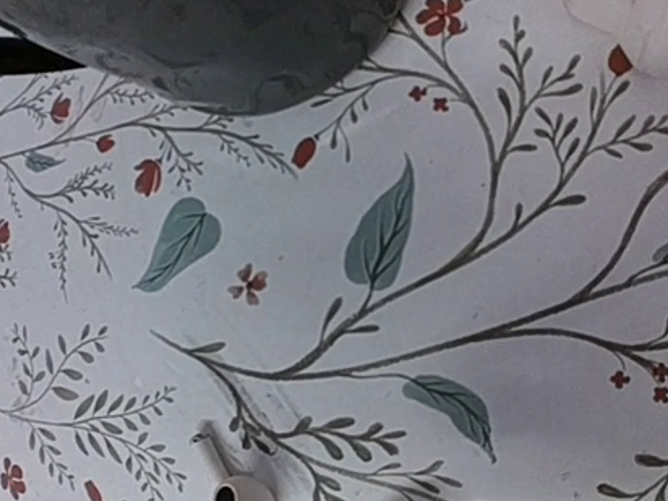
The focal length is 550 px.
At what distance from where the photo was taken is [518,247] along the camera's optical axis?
12.2 cm

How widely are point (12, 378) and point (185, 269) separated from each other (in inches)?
3.63

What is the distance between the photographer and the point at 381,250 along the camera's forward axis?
134mm

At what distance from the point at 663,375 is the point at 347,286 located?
0.258 feet

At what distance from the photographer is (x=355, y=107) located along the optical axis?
14.0 centimetres

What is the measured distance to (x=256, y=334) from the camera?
144 mm

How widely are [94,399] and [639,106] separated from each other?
0.581 ft

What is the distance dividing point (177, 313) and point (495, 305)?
0.287 ft

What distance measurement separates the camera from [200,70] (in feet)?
0.369

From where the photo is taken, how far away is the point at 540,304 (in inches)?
4.68

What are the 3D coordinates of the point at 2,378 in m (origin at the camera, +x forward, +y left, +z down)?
(0.182, 0.127, 0.047)

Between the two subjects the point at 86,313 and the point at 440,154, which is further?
the point at 86,313

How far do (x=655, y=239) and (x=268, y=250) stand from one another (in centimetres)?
9.6

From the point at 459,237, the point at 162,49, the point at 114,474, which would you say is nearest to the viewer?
the point at 162,49

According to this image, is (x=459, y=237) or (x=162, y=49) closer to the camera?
(x=162, y=49)

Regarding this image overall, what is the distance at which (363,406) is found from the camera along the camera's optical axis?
0.131m

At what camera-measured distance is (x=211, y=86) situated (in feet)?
0.403

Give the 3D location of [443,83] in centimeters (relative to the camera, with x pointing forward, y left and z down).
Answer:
(13.2, -2.7, -4.2)

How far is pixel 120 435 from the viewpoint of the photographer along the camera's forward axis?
158 millimetres

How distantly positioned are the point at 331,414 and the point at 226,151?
7.7 cm

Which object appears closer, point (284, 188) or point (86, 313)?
point (284, 188)

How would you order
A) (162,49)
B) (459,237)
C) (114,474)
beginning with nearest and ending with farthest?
(162,49) → (459,237) → (114,474)

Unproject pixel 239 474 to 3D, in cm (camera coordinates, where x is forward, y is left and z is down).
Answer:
(14.2, 2.7, 6.1)
